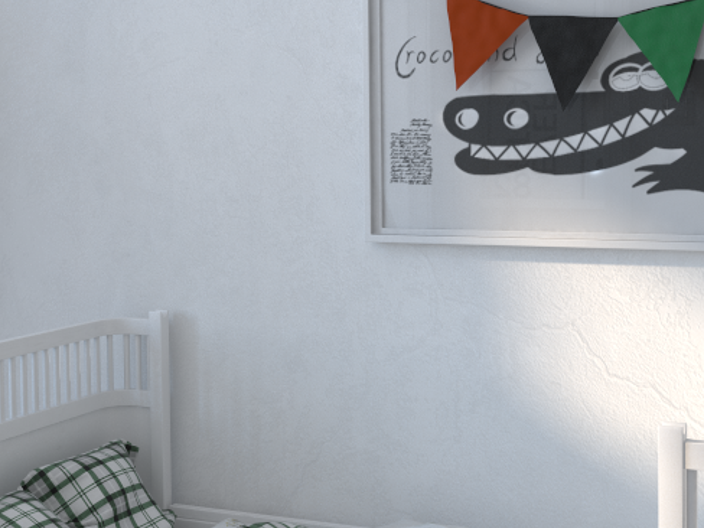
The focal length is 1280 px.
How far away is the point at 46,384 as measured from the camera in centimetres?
246

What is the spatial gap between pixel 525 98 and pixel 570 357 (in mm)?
463

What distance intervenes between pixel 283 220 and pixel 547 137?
22.2 inches

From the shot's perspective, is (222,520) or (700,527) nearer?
(700,527)

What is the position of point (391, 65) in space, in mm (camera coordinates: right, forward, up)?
(73, 2332, 364)

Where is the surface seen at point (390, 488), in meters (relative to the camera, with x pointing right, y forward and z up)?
(0.07, 2.44, -0.42)

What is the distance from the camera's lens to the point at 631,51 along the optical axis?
213 cm

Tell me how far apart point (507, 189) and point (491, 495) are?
0.56 metres

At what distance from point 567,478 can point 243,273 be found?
2.44 ft

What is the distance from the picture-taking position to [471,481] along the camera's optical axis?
237 centimetres

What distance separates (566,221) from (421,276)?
0.31 m

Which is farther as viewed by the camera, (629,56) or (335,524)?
(335,524)

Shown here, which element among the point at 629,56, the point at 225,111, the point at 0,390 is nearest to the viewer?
the point at 629,56

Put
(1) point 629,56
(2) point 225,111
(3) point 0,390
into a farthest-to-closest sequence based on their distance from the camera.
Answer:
(2) point 225,111
(3) point 0,390
(1) point 629,56

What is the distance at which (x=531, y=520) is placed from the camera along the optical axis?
7.62 ft

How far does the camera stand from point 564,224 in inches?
87.2

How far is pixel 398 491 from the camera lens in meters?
2.43

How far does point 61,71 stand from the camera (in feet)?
8.82

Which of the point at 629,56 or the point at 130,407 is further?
the point at 130,407

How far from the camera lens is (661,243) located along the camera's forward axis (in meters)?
2.14

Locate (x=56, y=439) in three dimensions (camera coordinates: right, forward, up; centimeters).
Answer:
(-56, 249, -33)

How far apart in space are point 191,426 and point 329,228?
516mm

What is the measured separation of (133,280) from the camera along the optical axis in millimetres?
2656
